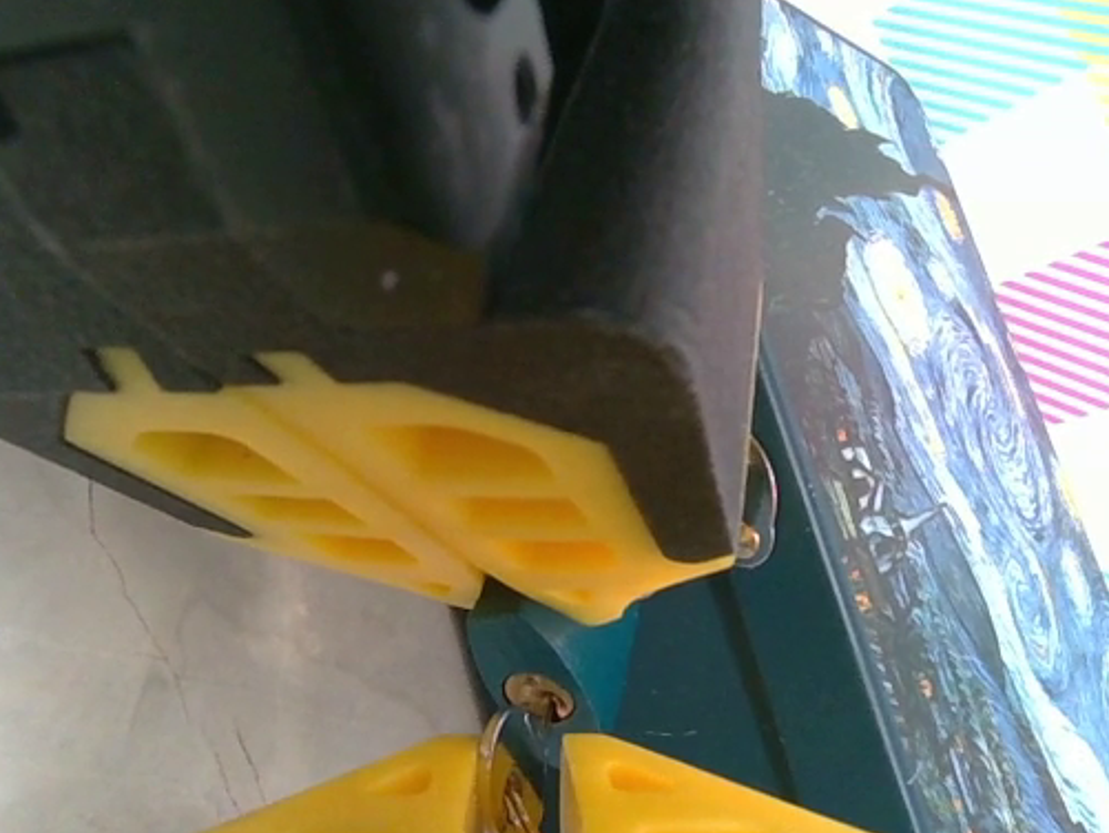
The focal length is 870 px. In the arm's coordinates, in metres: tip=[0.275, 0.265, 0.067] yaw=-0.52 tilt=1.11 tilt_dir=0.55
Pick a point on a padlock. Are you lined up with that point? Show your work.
Padlock: pixel (587, 639)
Where the gripper would land, going straight down: (266, 805)
Error right in the picture ≈ 0.006 m
Error up in the picture ≈ 0.015 m
Picture right, in the arm's axes = (cos(yaw), sin(yaw)) = (cos(-0.52), sin(-0.52)) = (0.868, -0.497)
Picture up, in the arm's axes = (-sin(yaw), cos(yaw)) = (0.497, 0.868)
Move = error right × picture right + error up × picture up = 0.006 × (0.868, -0.497) + 0.015 × (0.497, 0.868) = (0.013, 0.010) m
Target = tip + move = (0.275, 0.265) + (0.013, 0.010) = (0.288, 0.275) m
Distance to move = √(0.013² + 0.010²) = 0.016 m
Lined up (within 0.02 m)? 0.016 < 0.02, so yes
